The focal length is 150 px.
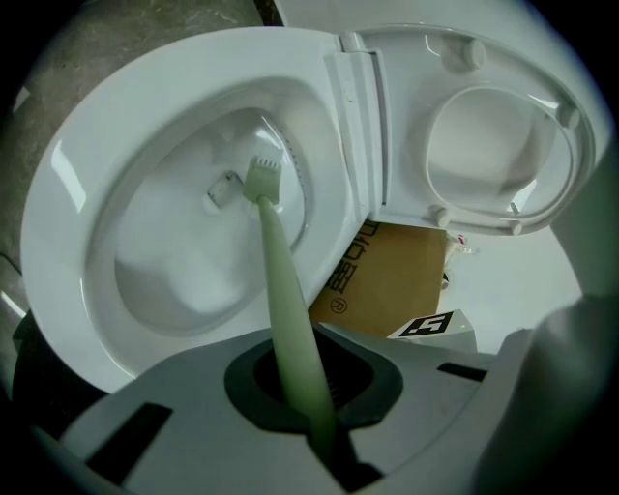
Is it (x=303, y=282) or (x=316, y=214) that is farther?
(x=316, y=214)

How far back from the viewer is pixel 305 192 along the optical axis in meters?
0.337

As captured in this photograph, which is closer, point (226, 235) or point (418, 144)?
point (418, 144)

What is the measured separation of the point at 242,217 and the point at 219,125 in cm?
22.6

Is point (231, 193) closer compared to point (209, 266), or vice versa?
point (209, 266)

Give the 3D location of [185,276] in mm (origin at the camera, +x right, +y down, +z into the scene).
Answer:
(-242, 54, 228)

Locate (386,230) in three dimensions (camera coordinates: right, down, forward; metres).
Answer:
(0.219, -0.053, 0.391)

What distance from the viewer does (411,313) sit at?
24.9 centimetres

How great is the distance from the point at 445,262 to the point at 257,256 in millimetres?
486

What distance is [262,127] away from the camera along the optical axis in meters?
0.213

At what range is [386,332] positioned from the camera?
9.54 inches

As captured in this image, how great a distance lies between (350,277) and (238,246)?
0.922 feet

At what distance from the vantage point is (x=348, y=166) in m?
0.236

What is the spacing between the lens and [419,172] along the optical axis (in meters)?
0.226

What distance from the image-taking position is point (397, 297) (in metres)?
0.277

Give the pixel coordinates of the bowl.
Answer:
[60,192]

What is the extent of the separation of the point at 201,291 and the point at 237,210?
223 mm

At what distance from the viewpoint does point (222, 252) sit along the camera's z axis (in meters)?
0.314
